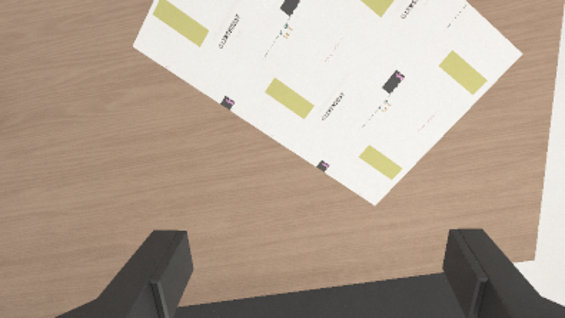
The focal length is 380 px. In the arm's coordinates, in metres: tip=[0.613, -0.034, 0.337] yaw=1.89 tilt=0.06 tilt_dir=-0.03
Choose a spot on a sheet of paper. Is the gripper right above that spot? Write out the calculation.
Sheet of paper: pixel (322, 36)
Spot straight below the gripper: (321, 44)
Error right in the picture ≈ 0.000 m
Error up in the picture ≈ 0.007 m
Picture right, in the arm's axes = (cos(yaw), sin(yaw)) = (cos(1.89), sin(1.89)) = (-0.314, 0.949)
Picture up, in the arm's axes = (-sin(yaw), cos(yaw)) = (-0.949, -0.314)
Move = error right × picture right + error up × picture up = 0.000 × (-0.314, 0.949) + 0.007 × (-0.949, -0.314) = (-0.007, -0.002) m
Target = tip + move = (0.613, -0.034) + (-0.007, -0.002) = (0.606, -0.036) m
Length of the move = √((-0.007)² + (-0.002)²) = 0.007 m
Lined up (within 0.02 m)? 0.007 < 0.02, so yes
